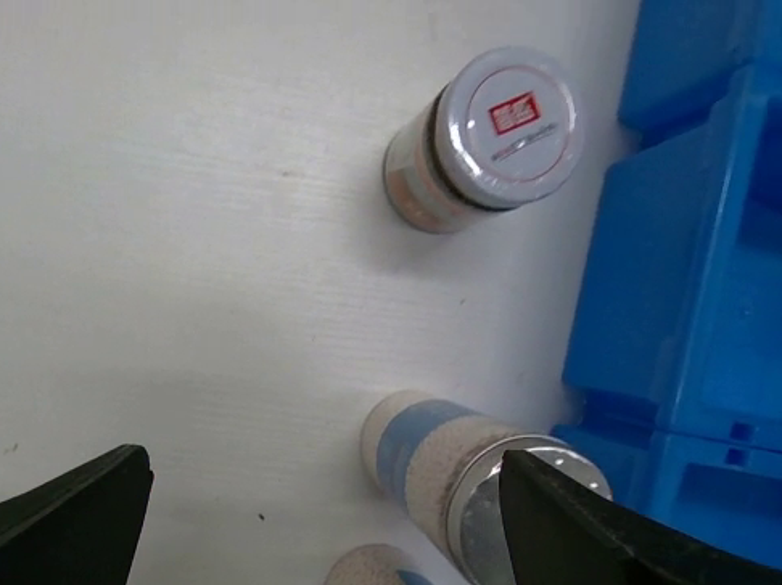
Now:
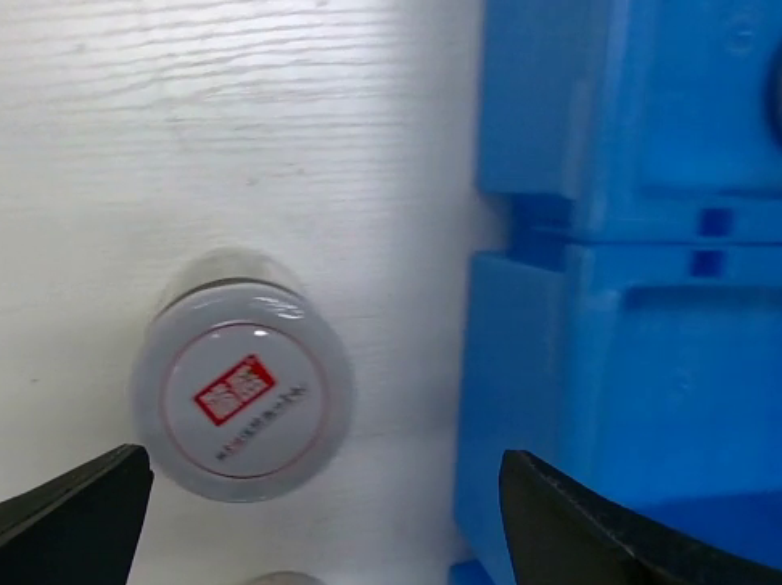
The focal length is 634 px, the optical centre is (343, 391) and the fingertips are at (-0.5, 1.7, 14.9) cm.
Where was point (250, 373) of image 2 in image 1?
[526, 103]
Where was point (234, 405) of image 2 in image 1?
[511, 122]
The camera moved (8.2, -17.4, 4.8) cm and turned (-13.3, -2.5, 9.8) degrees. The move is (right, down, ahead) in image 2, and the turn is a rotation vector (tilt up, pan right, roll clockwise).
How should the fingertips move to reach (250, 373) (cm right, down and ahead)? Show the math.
Same point in image 1: (526, 103)
Lens distortion: small
Without the rotation = (526, 103) rotated by (13.3, 2.5, -9.8) degrees = (513, -141)
Parallax in y = -141 - 373 = -514 px
Pixels from centre = -141 - 391 = -532 px
Depth = (focal length × move down - pixels from centre × move ahead) / parallax = (634 × (-17.4) - (-532) × 4.8) / (-514) = (-11031.6 - (-2553.6)) / (-514) = -8478 / (-514) = 16.5 cm
Right of the camera = (x - centre x) × depth / focal length = (250 - 343) × 16.5 / 634 = -2.4 cm
Down from the camera = (y - centre y) × depth / focal length = (373 - 391) × 16.5 / 634 = -0.5 cm
Offset = (right, down, depth) - fingertips = (-2.4, -0.5, 16.5) - (-0.5, 1.7, 14.9) = (-1.9, -2.2, 1.6) cm
Would the fingertips close on that exact spot? no
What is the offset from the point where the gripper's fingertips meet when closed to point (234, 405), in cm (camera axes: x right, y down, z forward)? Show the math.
Same point in image 1: (511, 122)
Lens distortion: small
Without the rotation = (511, 122) rotated by (13.3, 2.5, -9.8) degrees = (498, -112)
Parallax in y = -112 - 405 = -517 px
Pixels from centre = -112 - 391 = -503 px
Depth = (focal length × move down - pixels from centre × move ahead) / parallax = (634 × (-17.4) - (-503) × 4.8) / (-517) = (-11031.6 - (-2414.4)) / (-517) = -8617.2 / (-517) = 16.7 cm
Right of the camera = (x - centre x) × depth / focal length = (234 - 343) × 16.7 / 634 = -2.9 cm
Down from the camera = (y - centre y) × depth / focal length = (405 - 391) × 16.7 / 634 = 0.4 cm
Offset = (right, down, depth) - fingertips = (-2.9, 0.4, 16.7) - (-0.5, 1.7, 14.9) = (-2.4, -1.3, 1.8) cm
Would the fingertips close on that exact spot? no
